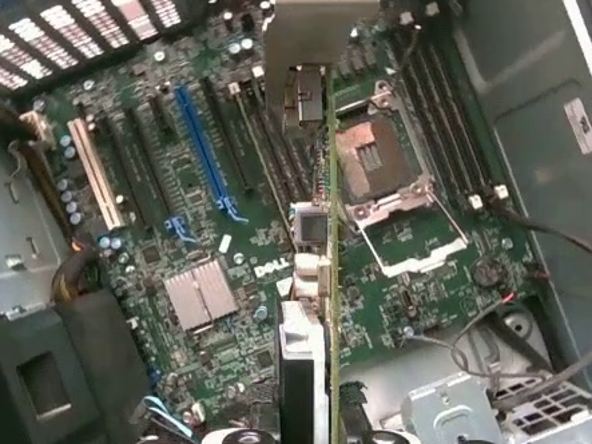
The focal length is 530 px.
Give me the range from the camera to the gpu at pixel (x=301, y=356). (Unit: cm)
The camera is 12.6 cm from the gpu at pixel (x=301, y=356).
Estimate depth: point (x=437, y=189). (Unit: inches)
Roughly 16.0 in from the viewpoint.
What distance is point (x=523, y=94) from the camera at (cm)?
Roughly 34.9 cm.
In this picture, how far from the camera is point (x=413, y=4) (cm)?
Looks like 40.8 cm.
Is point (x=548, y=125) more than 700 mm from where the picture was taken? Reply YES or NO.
NO
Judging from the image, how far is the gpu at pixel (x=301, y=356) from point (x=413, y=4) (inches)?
About 14.0 in, straight-line.
